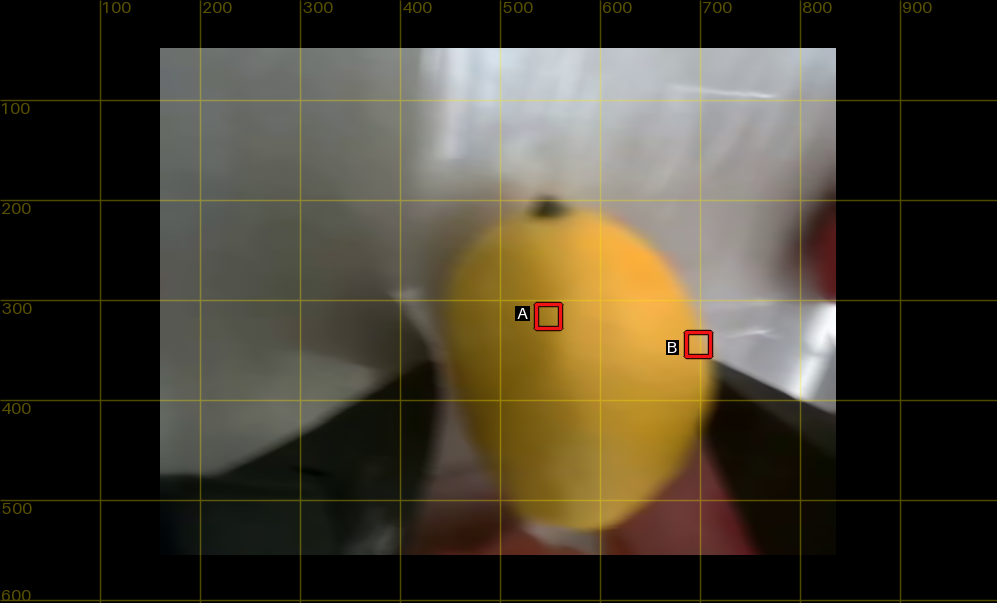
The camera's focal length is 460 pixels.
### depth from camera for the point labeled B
roughly 83 mm

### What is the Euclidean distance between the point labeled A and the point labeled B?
roughly 31 mm

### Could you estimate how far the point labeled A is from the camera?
roughly 73 mm

